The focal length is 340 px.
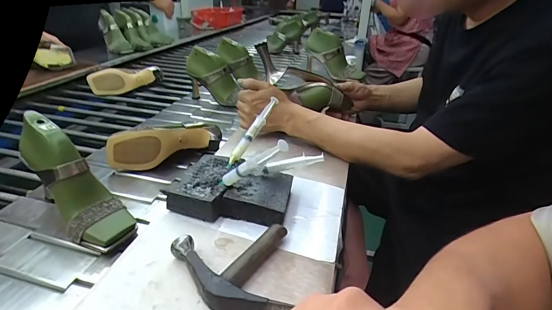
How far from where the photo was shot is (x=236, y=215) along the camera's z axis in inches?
18.45

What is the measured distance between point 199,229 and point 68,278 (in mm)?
179

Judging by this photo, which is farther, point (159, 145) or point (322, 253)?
point (159, 145)

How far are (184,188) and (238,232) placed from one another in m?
0.10

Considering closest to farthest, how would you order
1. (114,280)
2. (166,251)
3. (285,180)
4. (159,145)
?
(114,280), (166,251), (285,180), (159,145)

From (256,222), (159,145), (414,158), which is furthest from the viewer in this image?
(159,145)

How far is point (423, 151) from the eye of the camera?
1.864ft

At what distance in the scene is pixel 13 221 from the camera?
0.53 m

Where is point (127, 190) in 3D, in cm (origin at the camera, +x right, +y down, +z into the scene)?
(-29.5, 7.1, 66.9)

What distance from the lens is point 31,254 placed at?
47.1 cm

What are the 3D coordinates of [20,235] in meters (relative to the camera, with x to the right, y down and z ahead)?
(-0.385, 0.122, 0.510)

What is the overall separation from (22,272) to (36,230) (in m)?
0.09

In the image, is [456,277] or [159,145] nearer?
[456,277]

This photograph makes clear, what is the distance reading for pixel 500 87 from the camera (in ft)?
1.74

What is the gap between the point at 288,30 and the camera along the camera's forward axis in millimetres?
1958

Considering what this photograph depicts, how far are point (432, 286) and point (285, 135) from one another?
1.612 ft

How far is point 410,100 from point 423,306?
75.3 centimetres

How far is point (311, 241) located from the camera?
1.430 ft

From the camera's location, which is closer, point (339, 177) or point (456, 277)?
point (456, 277)

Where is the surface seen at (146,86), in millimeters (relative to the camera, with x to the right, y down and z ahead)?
(-455, -240, 1189)

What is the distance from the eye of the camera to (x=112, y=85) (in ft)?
3.60

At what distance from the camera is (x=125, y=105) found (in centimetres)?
105.8

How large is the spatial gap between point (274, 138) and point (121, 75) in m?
0.69
